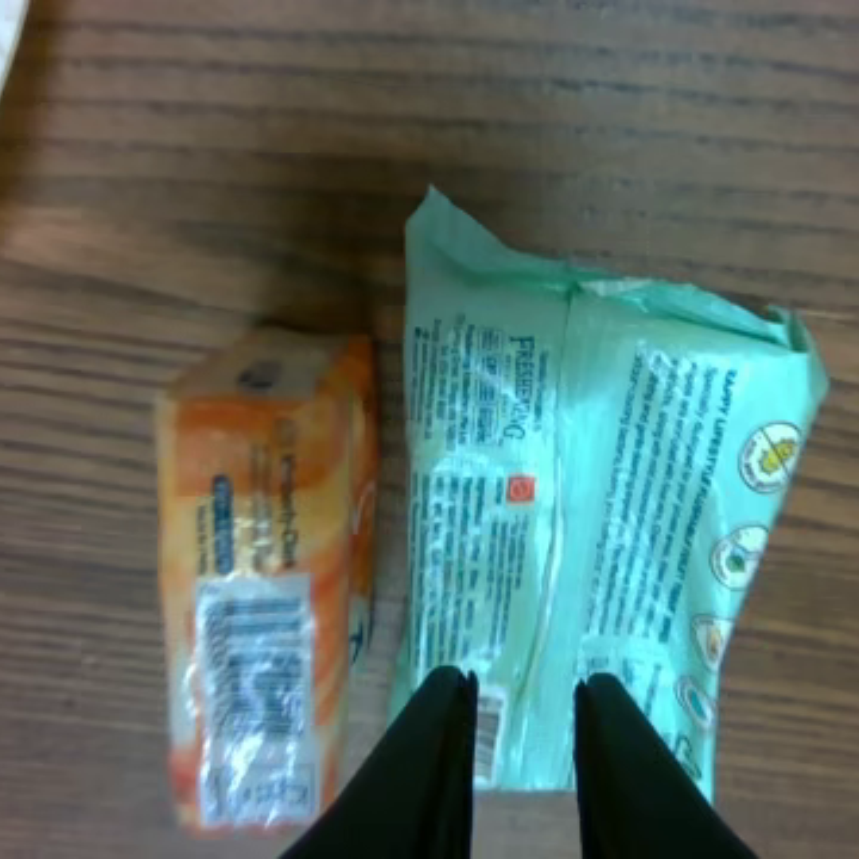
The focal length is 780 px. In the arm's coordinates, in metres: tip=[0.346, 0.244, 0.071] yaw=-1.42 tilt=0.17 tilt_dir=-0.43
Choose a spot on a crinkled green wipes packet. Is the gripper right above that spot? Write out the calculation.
Crinkled green wipes packet: pixel (616, 397)
Going straight down, the gripper lands at: (508, 536)
Error right in the image ≈ 0.018 m
Error up in the image ≈ 0.029 m
Image right, in the arm's axes = (cos(yaw), sin(yaw)) = (cos(-1.42), sin(-1.42)) = (0.150, -0.989)
Image up, in the arm's axes = (-sin(yaw), cos(yaw)) = (0.989, 0.150)
Move = error right * image right + error up * image up = 0.018 * (0.150, -0.989) + 0.029 * (0.989, 0.150) = (0.031, -0.013) m
Target = tip + move = (0.346, 0.244) + (0.031, -0.013) = (0.377, 0.231) m
Distance to move = sqrt(0.031^2 + (-0.013)^2) = 0.034 m
Lined up (within 0.02 m)? 0.034 >= 0.02, so no
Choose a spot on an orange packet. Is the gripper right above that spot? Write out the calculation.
Orange packet: pixel (266, 413)
Going straight down, the gripper lands at: (508, 536)
Error right in the image ≈ -0.034 m
Error up in the image ≈ 0.032 m
Image right, in the arm's axes = (cos(yaw), sin(yaw)) = (cos(-1.42), sin(-1.42)) = (0.150, -0.989)
Image up, in the arm's axes = (-sin(yaw), cos(yaw)) = (0.989, 0.150)
Move = error right * image right + error up * image up = -0.034 * (0.150, -0.989) + 0.032 * (0.989, 0.150) = (0.027, 0.038) m
Target = tip + move = (0.346, 0.244) + (0.027, 0.038) = (0.373, 0.282) m
Distance to move = sqrt(0.027^2 + 0.038^2) = 0.047 m
Lined up (within 0.02 m)? 0.047 >= 0.02, so no
